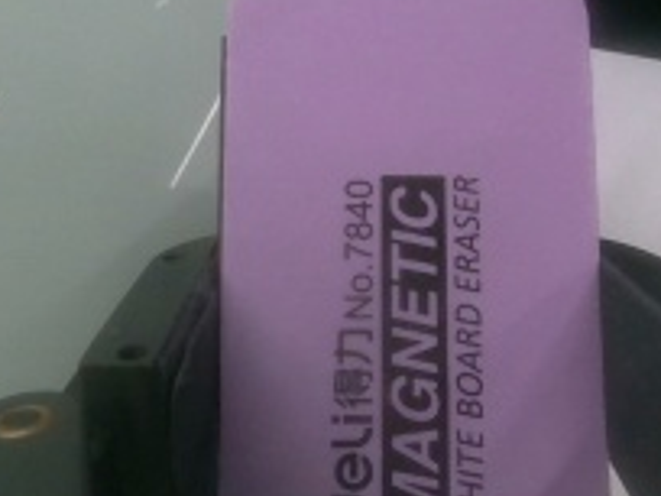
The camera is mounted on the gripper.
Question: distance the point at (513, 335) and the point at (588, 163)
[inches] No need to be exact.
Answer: about 1 inch

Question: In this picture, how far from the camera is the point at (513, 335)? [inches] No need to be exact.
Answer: about 3 inches

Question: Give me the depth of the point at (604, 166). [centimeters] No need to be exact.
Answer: about 44 centimeters

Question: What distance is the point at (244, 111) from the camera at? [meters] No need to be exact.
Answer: about 0.09 meters

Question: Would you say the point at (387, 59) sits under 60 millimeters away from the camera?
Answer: no

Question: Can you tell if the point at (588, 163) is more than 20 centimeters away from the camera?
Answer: no

